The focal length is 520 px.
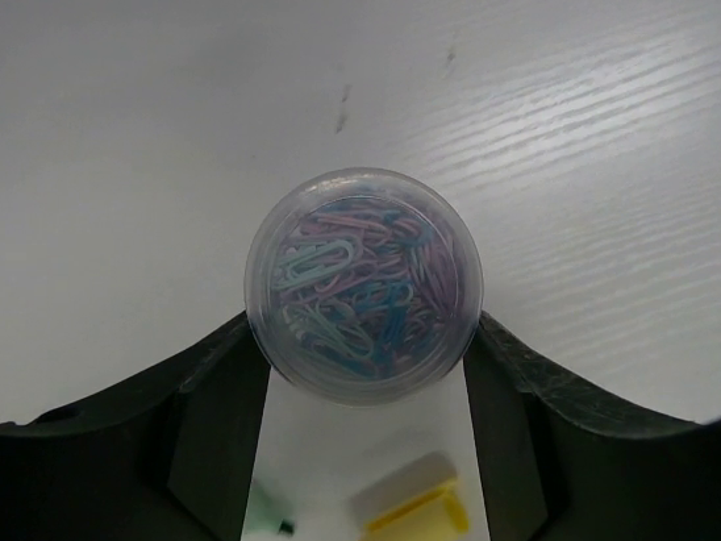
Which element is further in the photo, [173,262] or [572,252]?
[173,262]

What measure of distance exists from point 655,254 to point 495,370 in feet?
0.32

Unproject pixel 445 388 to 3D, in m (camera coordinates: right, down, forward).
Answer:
(0.030, 0.042, 0.181)

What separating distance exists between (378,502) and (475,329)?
0.10m

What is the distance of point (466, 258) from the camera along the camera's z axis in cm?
13.4

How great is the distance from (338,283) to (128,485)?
7.1 cm

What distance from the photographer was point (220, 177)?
7.73 inches

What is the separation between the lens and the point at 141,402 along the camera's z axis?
0.08 m

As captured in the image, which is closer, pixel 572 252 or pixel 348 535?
pixel 572 252

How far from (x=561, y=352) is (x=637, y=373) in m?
0.03

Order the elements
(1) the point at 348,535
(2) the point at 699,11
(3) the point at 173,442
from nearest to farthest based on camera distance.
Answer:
(3) the point at 173,442 → (2) the point at 699,11 → (1) the point at 348,535

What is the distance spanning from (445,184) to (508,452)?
0.11m

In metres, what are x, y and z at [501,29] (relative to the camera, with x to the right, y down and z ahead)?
(0.048, -0.082, 0.170)

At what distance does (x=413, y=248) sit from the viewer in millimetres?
130

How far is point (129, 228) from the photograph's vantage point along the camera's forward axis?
20.6 centimetres

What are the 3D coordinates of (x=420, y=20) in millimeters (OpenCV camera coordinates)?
(21, -87, 176)

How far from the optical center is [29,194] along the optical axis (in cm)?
21.6

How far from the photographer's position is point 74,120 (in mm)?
209

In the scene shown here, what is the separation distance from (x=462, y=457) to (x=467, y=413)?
0.02 meters

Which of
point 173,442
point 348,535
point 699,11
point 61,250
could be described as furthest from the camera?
point 61,250

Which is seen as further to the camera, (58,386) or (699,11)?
(58,386)

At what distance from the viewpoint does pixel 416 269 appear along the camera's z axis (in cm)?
12.9

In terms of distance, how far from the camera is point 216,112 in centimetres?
19.5
